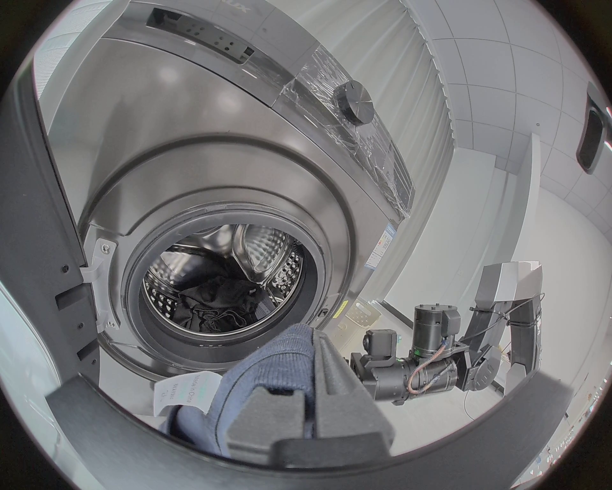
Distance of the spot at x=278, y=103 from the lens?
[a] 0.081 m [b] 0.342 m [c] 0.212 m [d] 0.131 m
[d] 0.131 m
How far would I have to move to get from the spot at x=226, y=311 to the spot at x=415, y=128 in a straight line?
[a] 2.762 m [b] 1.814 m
[b] 1.814 m
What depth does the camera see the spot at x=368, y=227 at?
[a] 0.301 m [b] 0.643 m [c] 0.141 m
[a] 0.301 m
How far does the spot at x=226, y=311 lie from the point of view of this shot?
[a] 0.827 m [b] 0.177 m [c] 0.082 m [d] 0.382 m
[d] 0.382 m
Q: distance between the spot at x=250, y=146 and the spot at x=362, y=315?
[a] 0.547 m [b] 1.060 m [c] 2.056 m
[b] 1.060 m
